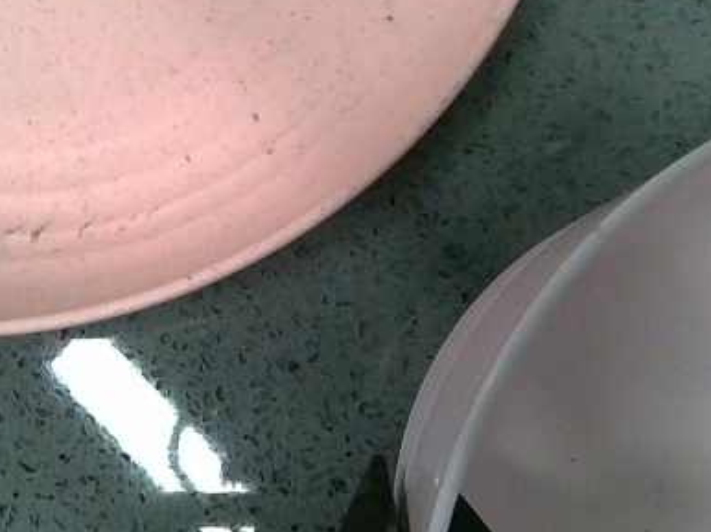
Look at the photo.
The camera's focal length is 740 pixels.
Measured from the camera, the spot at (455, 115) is 0.161 metres away.
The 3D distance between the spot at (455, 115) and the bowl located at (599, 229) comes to 0.088 metres.
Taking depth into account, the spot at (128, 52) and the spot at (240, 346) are 0.066 metres apart.
